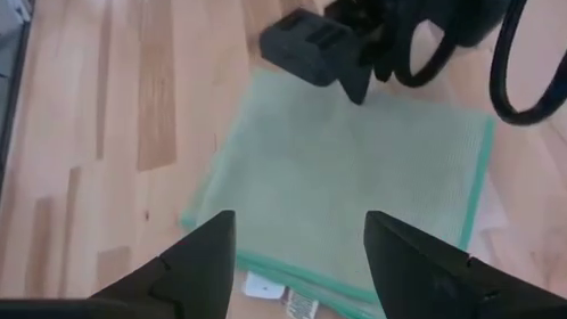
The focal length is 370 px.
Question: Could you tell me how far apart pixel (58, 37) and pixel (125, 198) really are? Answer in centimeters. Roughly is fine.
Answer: Somewhere around 29 cm.

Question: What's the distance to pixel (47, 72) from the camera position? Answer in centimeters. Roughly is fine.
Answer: Pixel (47, 72) sits about 47 cm away.

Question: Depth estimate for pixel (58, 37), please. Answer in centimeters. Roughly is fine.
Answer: Approximately 49 cm.

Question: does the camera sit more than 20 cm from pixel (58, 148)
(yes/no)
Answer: Yes.

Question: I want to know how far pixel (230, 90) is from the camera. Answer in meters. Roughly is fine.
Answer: 0.38 m from the camera.

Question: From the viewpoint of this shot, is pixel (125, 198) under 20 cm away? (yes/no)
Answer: No.

